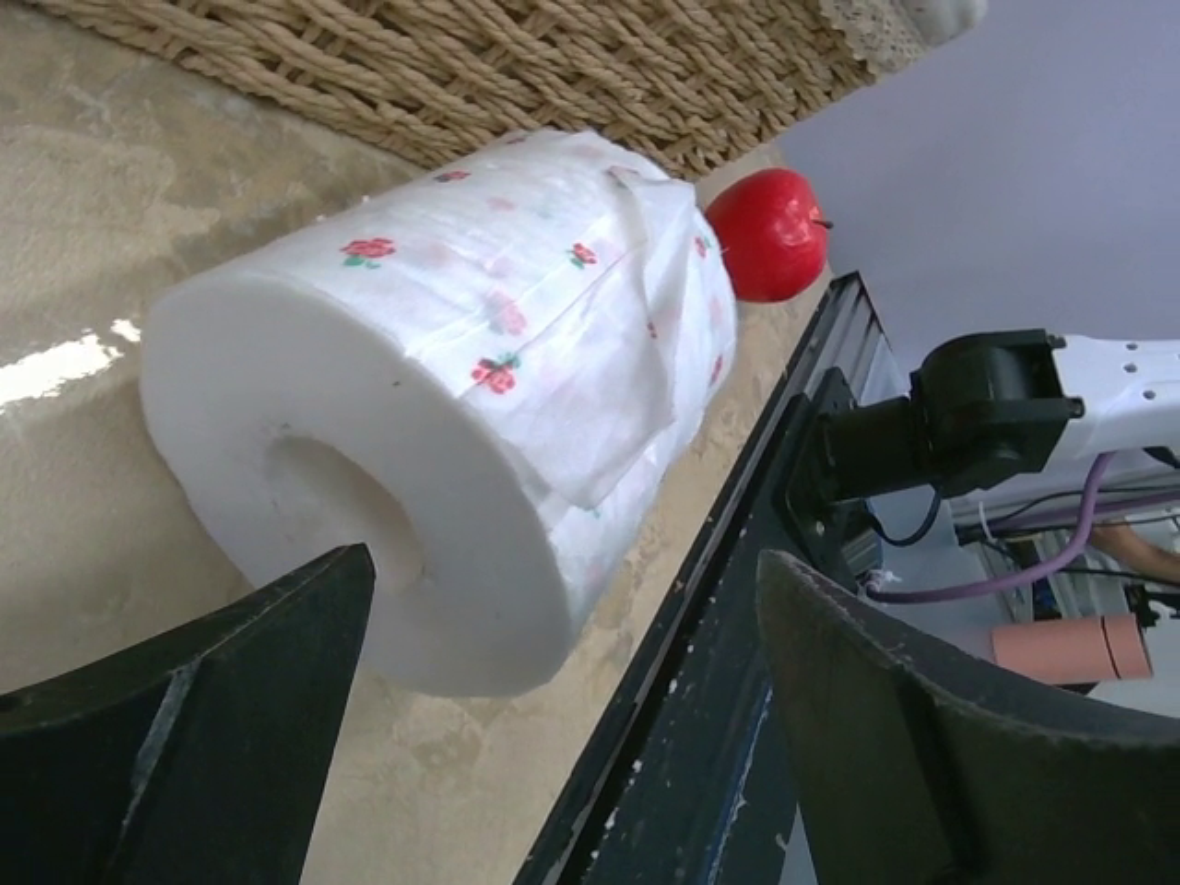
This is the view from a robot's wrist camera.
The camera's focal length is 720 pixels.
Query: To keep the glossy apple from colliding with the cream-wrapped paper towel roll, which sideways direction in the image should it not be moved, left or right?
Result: Left
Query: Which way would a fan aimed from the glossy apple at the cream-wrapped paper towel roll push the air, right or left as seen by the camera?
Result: Left
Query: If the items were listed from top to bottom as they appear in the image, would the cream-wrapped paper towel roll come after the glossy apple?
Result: Yes
